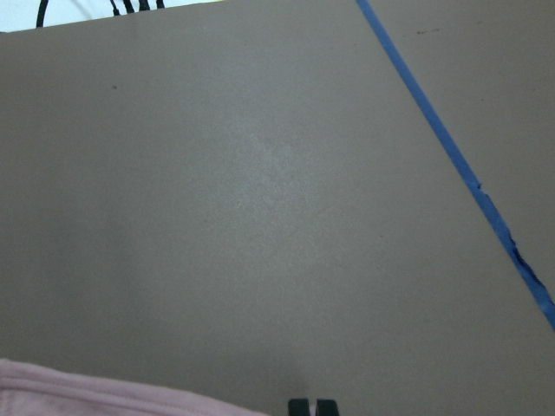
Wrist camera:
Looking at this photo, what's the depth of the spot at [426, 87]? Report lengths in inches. around 12.1 in
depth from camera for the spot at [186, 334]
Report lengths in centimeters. around 21.1 cm
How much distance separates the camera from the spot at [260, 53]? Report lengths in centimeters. around 31.5 cm
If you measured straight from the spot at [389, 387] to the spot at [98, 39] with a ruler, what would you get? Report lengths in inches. around 12.5 in
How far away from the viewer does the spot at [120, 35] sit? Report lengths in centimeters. around 31.6 cm
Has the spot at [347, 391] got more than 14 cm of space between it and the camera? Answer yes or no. yes
